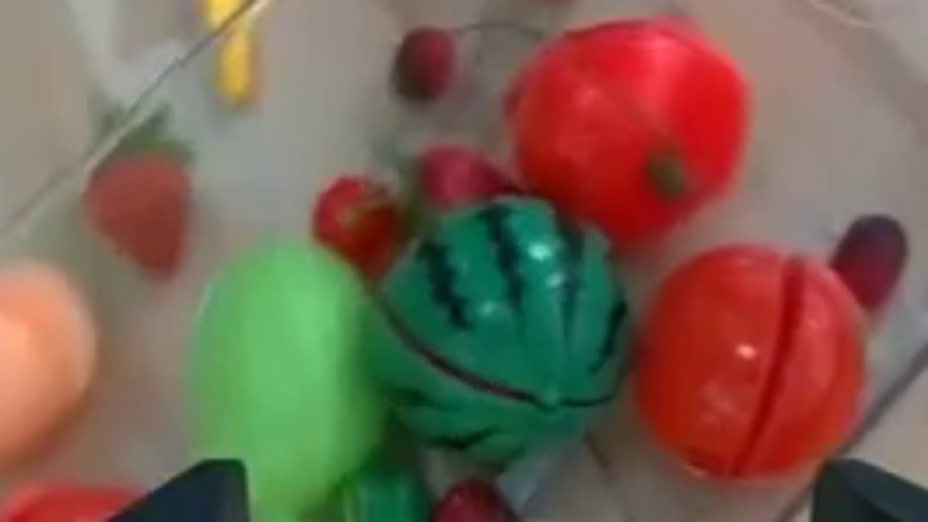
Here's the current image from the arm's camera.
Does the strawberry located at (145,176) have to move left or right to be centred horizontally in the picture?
right
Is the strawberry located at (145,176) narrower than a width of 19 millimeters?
no
